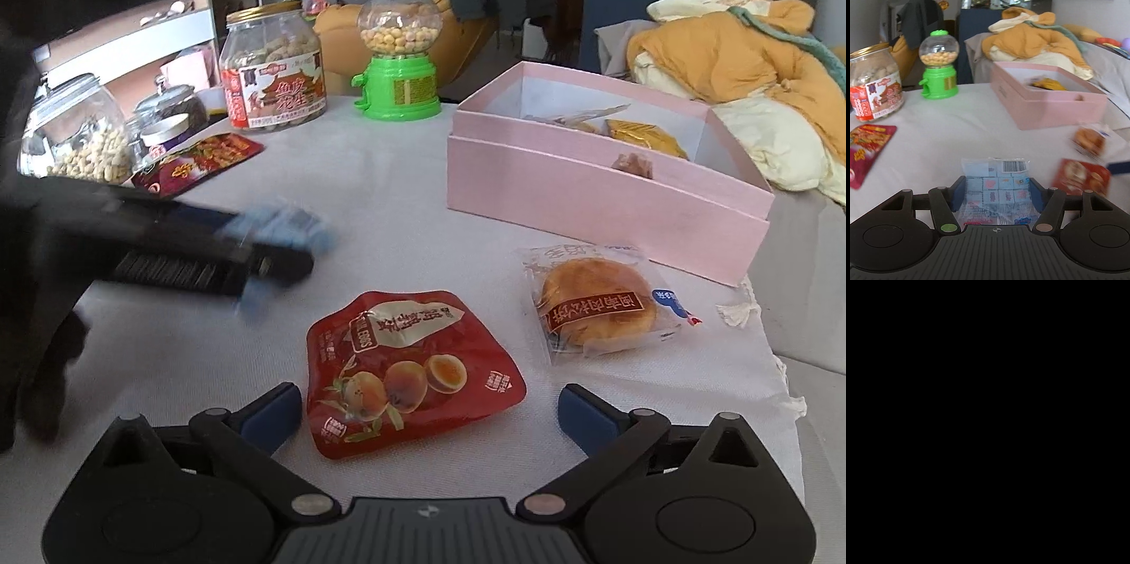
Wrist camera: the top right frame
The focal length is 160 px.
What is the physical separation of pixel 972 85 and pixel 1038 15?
1.088 meters

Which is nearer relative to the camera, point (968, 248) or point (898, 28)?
point (968, 248)

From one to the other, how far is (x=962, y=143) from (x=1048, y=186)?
0.125 meters

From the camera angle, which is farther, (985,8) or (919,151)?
(985,8)

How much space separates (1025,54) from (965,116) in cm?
77.3

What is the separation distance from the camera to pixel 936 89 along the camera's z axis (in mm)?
321

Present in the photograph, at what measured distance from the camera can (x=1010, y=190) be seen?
140mm

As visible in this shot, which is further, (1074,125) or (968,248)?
(1074,125)

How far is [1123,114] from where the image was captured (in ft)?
1.876

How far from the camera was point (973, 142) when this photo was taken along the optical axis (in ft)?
0.733

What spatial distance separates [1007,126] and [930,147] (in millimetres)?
124

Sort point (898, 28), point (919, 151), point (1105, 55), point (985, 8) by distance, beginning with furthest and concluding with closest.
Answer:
point (898, 28)
point (985, 8)
point (1105, 55)
point (919, 151)

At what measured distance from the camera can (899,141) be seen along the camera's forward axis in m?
0.215

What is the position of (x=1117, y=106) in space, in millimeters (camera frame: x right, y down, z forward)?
(657, -181, 630)

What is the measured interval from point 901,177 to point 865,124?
0.161 meters

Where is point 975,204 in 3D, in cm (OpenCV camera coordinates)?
(-1.3, 5.5, 13.2)

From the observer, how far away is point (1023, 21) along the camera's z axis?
93.9 centimetres

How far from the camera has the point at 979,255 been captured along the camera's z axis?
0.144ft

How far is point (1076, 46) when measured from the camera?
31.60 inches

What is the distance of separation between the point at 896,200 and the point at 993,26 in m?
1.312

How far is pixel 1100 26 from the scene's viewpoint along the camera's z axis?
2.711 feet

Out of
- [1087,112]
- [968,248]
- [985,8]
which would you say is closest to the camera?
[968,248]

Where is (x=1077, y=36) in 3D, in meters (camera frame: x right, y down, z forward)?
(0.629, -0.763, 0.868)
